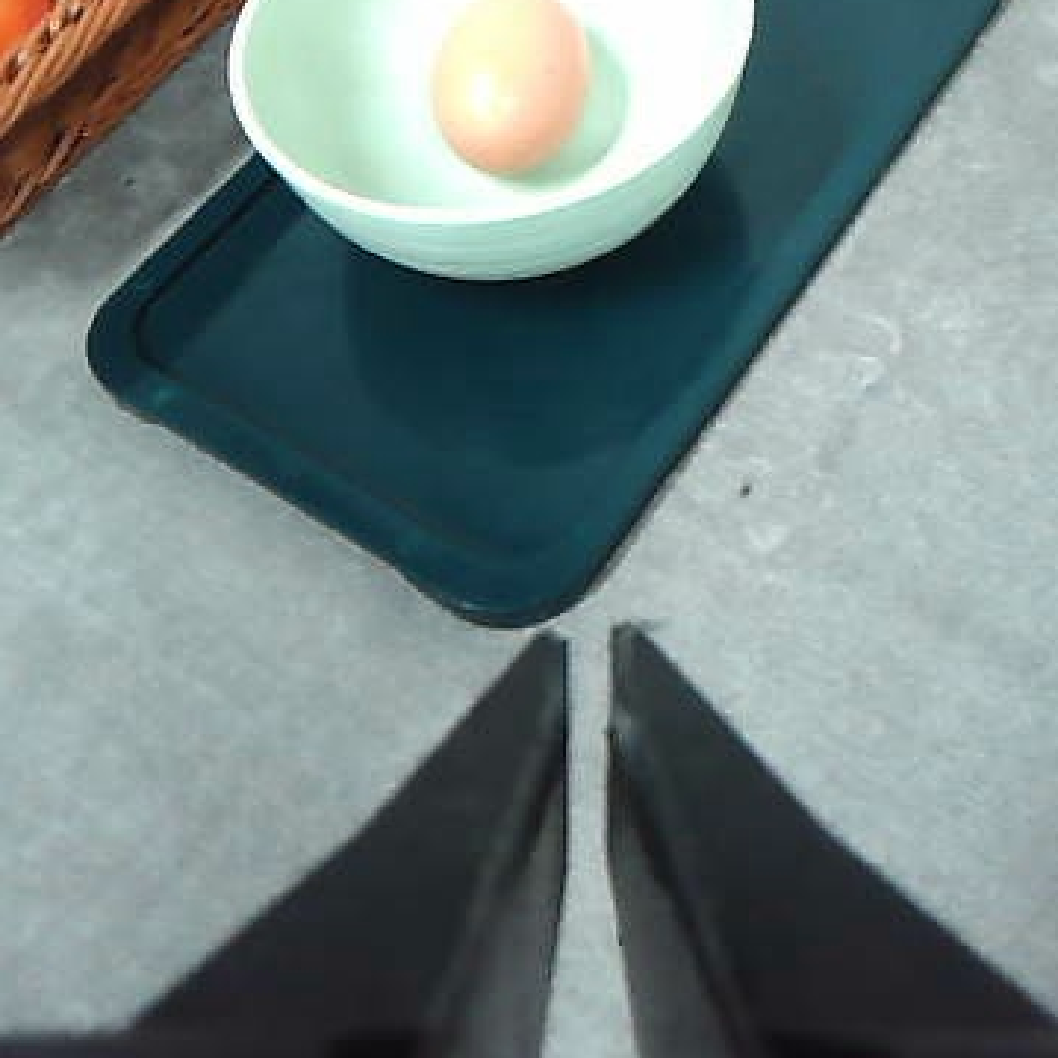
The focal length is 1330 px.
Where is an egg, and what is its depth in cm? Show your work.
Location: (511, 60)
Opposite edges: (434, 79), (587, 79)
Apparent span = 587 - 434 = 153 px
Physical span ≈ 4.3 cm
Distance = focal length × physical span / apparent span = 1330 × 4.3 / 153 = 37.4 cm
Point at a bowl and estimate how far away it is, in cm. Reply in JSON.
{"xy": [340, 25], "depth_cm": 37.1}
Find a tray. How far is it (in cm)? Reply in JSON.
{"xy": [484, 431], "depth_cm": 34.1}
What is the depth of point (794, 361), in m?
0.346
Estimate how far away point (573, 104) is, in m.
0.371
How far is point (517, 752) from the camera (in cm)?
9.8
